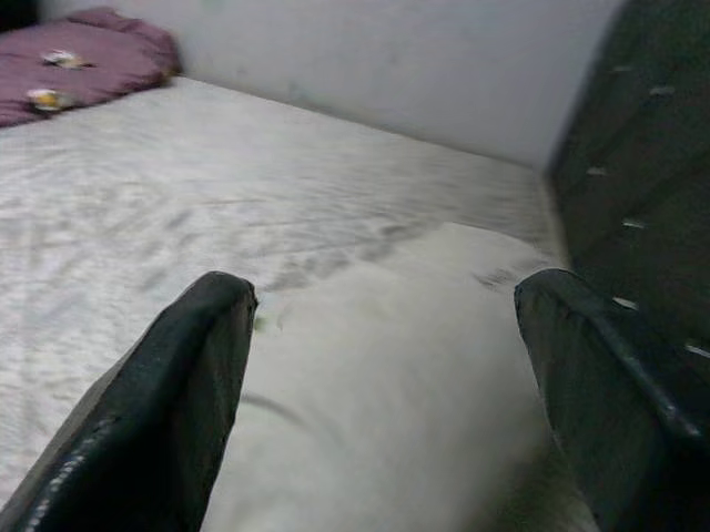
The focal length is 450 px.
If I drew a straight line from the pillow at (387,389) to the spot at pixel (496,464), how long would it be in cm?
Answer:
~10.8 centimetres
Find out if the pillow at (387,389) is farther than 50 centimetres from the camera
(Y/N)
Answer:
N
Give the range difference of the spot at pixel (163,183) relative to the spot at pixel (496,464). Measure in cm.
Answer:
Just about 54.6 centimetres.
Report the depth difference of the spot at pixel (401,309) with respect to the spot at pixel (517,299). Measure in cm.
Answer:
by 35.0 centimetres
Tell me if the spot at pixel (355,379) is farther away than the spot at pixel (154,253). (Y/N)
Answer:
N
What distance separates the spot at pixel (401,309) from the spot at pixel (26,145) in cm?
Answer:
Looks like 94.0 centimetres.
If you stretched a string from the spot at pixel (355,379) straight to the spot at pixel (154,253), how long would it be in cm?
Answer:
About 48.8 centimetres, straight-line.
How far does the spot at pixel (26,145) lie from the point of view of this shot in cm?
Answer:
The camera is 95.8 centimetres from the spot at pixel (26,145).
